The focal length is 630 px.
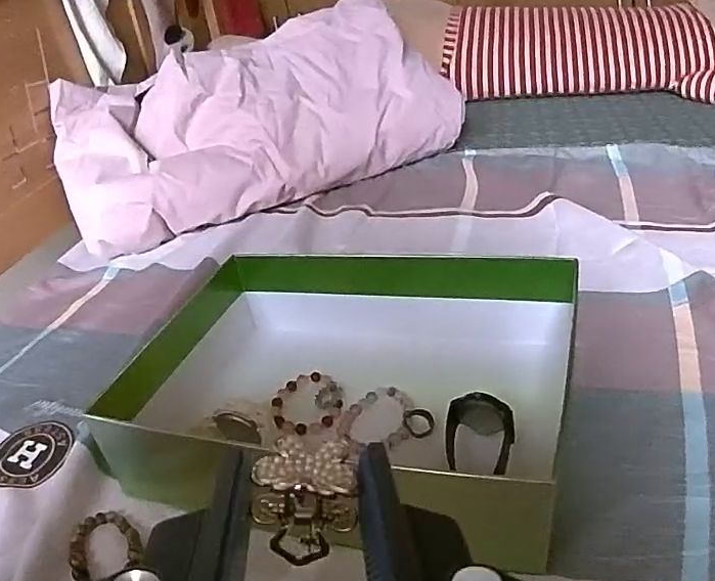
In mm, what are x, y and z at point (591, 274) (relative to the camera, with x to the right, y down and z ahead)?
(207, -15, 529)

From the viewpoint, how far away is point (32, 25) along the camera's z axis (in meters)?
0.736

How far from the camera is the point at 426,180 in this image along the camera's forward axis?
2.562 ft

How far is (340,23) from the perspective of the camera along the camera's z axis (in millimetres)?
883

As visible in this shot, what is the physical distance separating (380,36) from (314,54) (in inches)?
3.91

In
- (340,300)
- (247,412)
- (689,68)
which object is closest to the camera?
(247,412)

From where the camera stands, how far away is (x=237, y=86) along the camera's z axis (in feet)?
2.612

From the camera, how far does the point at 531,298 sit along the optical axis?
440mm

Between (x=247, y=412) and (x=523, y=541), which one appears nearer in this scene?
(x=523, y=541)

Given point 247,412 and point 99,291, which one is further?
point 99,291

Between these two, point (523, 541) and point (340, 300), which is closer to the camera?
point (523, 541)

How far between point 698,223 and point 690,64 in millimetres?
542

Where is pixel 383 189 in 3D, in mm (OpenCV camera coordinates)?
(33, -126, 784)

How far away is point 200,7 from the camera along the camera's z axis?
3.842 feet

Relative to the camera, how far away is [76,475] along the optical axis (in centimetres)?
39.4

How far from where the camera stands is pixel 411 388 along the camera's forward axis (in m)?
0.440

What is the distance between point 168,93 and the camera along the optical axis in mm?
794

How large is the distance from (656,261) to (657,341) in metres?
0.094

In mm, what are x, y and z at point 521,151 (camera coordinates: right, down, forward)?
(221, -185, 812)

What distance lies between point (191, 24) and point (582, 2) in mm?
802

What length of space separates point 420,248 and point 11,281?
20.04 inches

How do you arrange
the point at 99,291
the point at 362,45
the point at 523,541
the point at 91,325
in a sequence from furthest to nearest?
the point at 362,45 > the point at 99,291 > the point at 91,325 > the point at 523,541

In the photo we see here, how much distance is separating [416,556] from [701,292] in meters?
0.453
